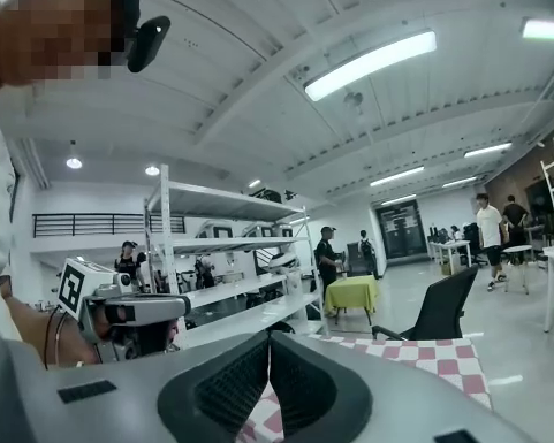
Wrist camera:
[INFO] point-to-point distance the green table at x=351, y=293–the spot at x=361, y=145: 2.37m
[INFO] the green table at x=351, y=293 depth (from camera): 2.29m
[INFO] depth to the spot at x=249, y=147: 2.64m
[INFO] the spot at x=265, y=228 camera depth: 2.09m
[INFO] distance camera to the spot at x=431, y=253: 4.66m
